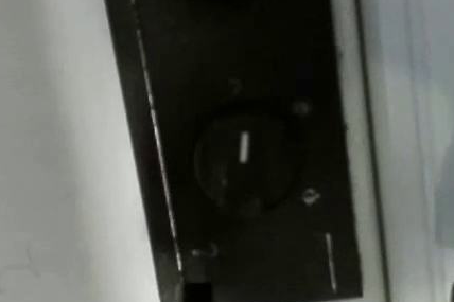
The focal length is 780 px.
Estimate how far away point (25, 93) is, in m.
0.170
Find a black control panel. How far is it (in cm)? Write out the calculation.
Location: (258, 43)
Opposite edges: (121, 80), (336, 57)
Span in the image = sqrt((336 - 121)^2 + (80 - 57)^2) = 216 px
Physical span: about 4.9 cm
Distance from the camera = focal length * physical span / span in the image = 780 * 4.9 / 216 = 17.7 cm
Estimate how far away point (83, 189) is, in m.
0.183
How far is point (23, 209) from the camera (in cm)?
17.0
